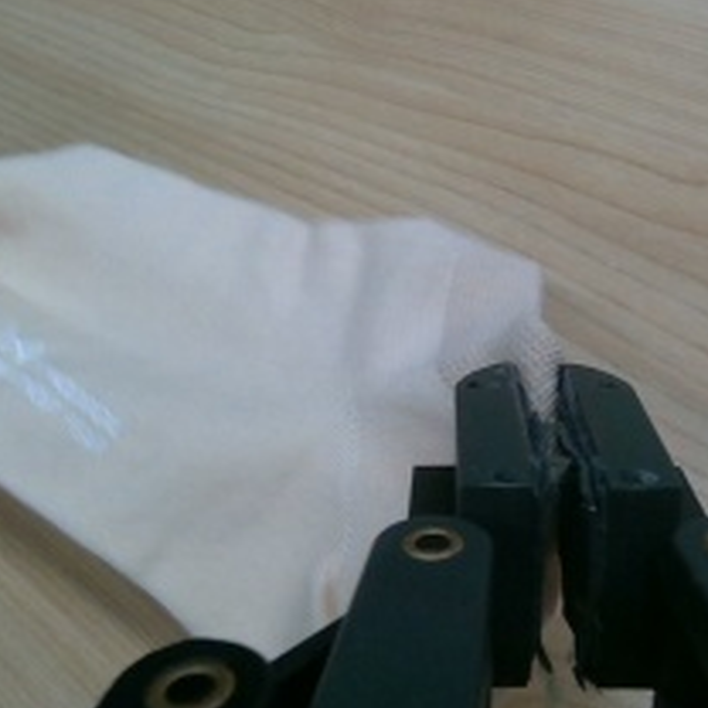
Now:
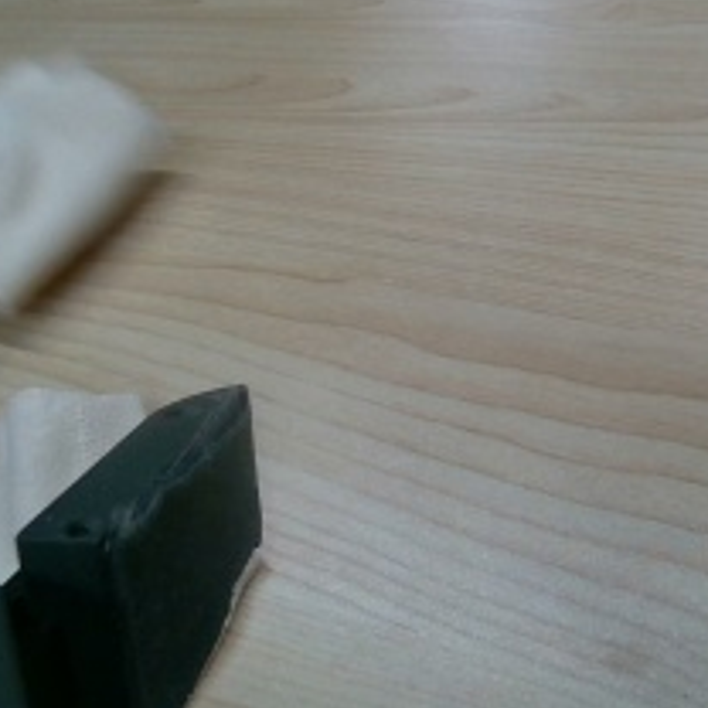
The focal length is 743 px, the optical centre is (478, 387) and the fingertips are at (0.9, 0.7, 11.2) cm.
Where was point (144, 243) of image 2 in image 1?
[465, 97]
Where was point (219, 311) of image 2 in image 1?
[557, 192]
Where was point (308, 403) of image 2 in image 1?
[667, 320]
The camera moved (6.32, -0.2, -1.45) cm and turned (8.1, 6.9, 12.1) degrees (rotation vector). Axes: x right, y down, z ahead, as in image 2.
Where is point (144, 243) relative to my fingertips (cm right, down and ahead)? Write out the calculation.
Match in image 1: (465, 97)
Lens distortion: small
Corrected for the turn = (465, 97) rotated by (-8.1, -6.9, -12.1) degrees = (330, 227)
Parallax in x = 330 - 144 = 186 px
Pixels from centre = 330 - 478 = -148 px
Depth = (focal length * move right - pixels from centre * move ahead) / parallax = (743 * 6.32 - (-148) * (-1.45)) / 186 = (4695.76 - 214.6) / 186 = 4481.16 / 186 = 24.1 cm
Right of the camera = (x - centre x) * depth / focal length = (144 - 478) * 24.1 / 743 = -10.8 cm
Down from the camera = (y - centre y) * depth / focal length = (243 - 387) * 24.1 / 743 = -4.7 cm
From the fingertips = (right, down, depth) - fingertips = (-10.8, -4.7, 24.1) - (0.9, 0.7, 11.2) = (-11.7, -5.4, 12.9) cm
Between the fingers? no
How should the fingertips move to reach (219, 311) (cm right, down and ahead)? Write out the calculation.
Match in image 1: (557, 192)
Lens distortion: small
Corrected for the turn = (557, 192) rotated by (-8.1, -6.9, -12.1) degrees = (436, 298)
Parallax in x = 436 - 219 = 217 px
Pixels from centre = 436 - 478 = -42 px
Depth = (focal length * move right - pixels from centre * move ahead) / parallax = (743 * 6.32 - (-42) * (-1.45)) / 217 = (4695.76 - 60.9) / 217 = 4634.86 / 217 = 21.4 cm
Right of the camera = (x - centre x) * depth / focal length = (219 - 478) * 21.4 / 743 = -7.5 cm
Down from the camera = (y - centre y) * depth / focal length = (311 - 387) * 21.4 / 743 = -2.2 cm
From the fingertips = (right, down, depth) - fingertips = (-7.5, -2.2, 21.4) - (0.9, 0.7, 11.2) = (-8.4, -2.9, 10.2) cm
Between the fingers? no
